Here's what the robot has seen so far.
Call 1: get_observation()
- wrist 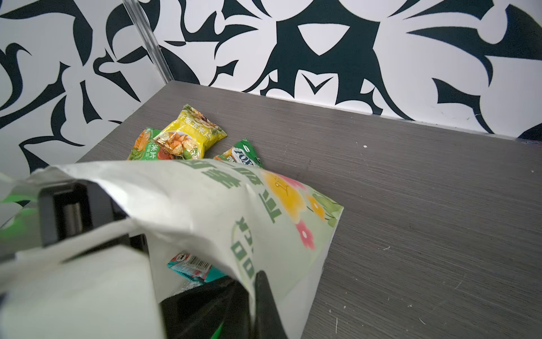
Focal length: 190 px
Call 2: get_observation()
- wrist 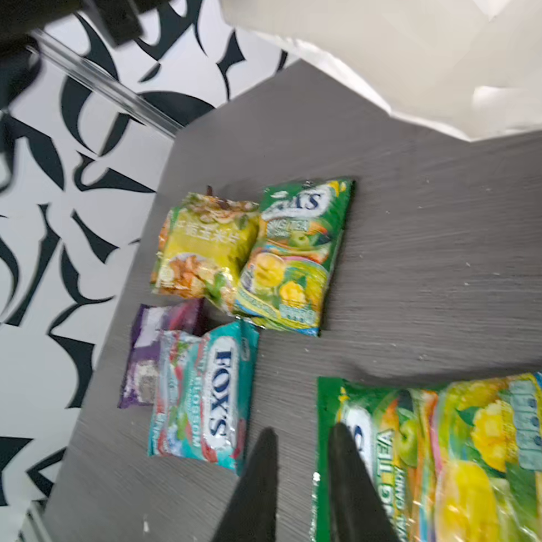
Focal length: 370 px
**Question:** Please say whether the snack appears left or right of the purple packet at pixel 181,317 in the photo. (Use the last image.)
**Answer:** Right.

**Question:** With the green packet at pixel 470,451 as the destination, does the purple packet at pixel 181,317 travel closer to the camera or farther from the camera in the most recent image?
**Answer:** Closer.

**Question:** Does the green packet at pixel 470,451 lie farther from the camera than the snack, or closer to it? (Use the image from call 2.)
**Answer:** Closer.

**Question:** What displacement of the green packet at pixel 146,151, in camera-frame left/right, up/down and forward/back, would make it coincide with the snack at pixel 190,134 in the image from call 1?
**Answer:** Right by 0.124m; up by 0.032m; back by 0.032m.

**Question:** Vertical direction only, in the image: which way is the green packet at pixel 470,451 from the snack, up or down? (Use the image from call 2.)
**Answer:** Down.

